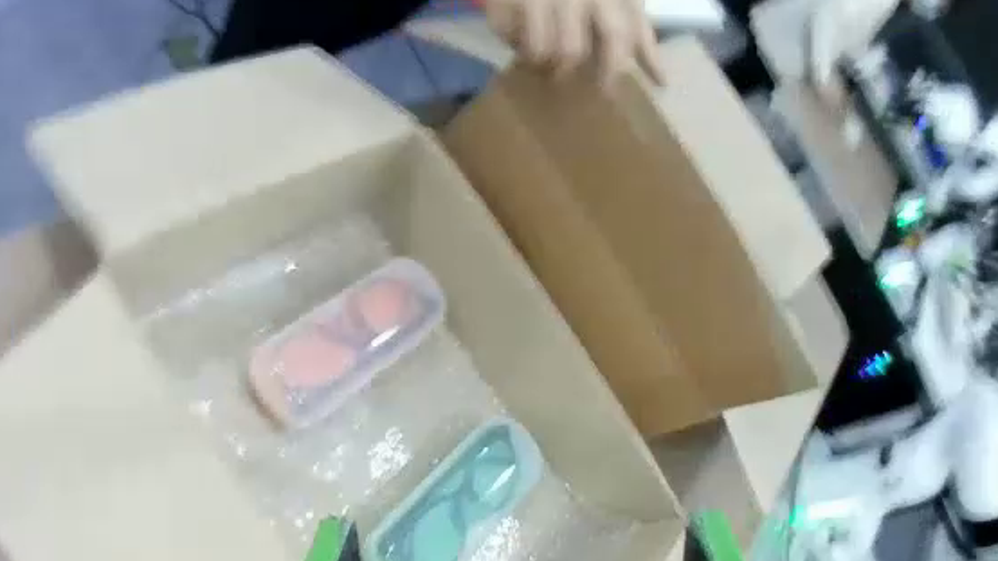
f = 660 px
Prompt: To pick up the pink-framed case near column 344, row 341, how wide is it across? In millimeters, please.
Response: 62 millimeters

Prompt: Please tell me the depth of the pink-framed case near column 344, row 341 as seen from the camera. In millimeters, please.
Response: 443 millimeters

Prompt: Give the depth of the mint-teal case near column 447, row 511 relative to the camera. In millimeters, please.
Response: 433 millimeters

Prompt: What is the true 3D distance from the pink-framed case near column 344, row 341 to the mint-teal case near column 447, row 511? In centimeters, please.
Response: 13.6 centimeters

